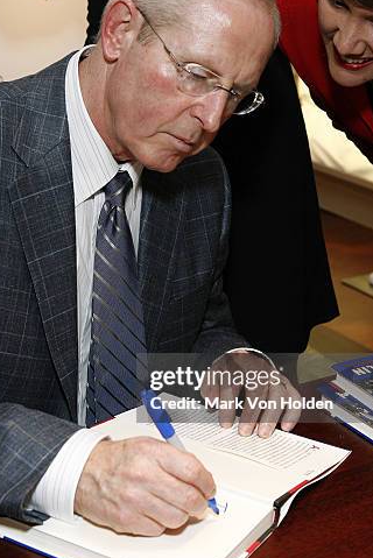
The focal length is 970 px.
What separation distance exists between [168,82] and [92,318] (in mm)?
394

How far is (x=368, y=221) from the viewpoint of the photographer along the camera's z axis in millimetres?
4783

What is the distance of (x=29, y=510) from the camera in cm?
109

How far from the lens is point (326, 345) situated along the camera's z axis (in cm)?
389

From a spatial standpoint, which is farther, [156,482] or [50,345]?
[50,345]

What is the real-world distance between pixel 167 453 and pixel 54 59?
2.60 metres

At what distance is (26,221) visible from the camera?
1440 mm

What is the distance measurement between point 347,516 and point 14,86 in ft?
2.74

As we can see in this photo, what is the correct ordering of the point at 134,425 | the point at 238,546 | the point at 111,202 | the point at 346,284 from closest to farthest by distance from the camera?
the point at 238,546, the point at 134,425, the point at 111,202, the point at 346,284

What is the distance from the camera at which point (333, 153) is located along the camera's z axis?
14.7 feet

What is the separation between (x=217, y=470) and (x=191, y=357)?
514mm

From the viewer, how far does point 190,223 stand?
1731mm

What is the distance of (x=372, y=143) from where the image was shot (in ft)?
6.93

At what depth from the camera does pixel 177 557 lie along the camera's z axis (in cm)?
103

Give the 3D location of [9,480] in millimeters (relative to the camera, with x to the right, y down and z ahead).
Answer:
(-201, 229, 1109)

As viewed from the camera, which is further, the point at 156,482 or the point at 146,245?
the point at 146,245

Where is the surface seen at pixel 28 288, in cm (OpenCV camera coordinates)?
(-24, 1, 146)

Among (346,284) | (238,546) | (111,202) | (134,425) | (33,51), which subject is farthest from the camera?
(346,284)

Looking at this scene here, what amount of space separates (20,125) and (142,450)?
60 centimetres

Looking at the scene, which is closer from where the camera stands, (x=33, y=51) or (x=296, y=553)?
(x=296, y=553)

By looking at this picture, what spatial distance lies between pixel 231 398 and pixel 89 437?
0.32m

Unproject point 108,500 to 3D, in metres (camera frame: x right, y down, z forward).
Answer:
(-0.09, 0.25, 1.08)

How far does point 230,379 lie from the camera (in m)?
1.50
